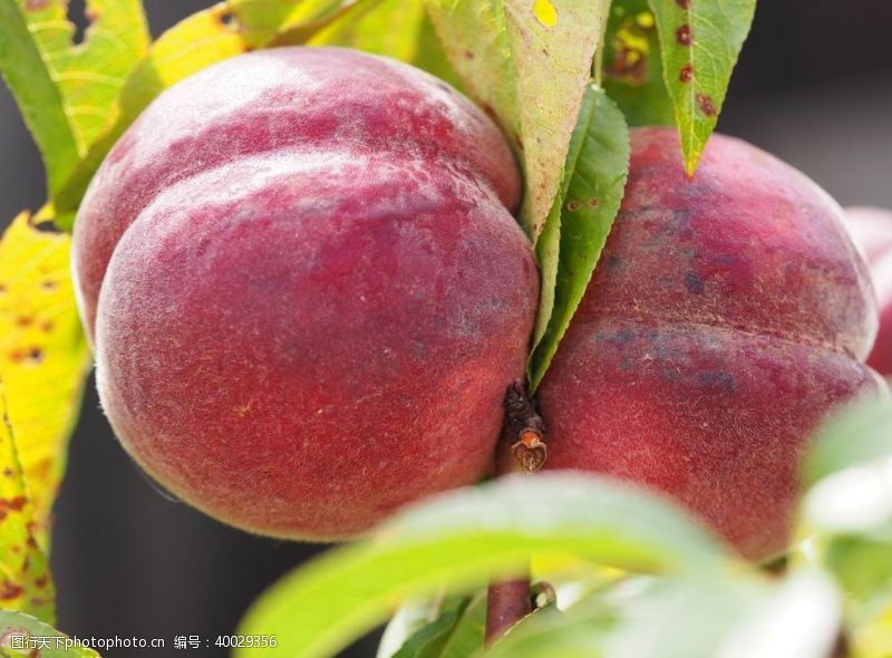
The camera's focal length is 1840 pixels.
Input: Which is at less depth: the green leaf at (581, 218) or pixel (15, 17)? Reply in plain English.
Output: Should be the green leaf at (581, 218).
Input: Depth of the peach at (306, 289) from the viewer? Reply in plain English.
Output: Looks like 261 millimeters.
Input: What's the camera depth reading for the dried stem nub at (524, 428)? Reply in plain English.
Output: The dried stem nub at (524, 428) sits about 278 millimeters away.
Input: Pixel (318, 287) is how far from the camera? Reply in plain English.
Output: Close to 261 millimeters.
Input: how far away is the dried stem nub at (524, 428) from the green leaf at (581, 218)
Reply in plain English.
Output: ~33 millimeters
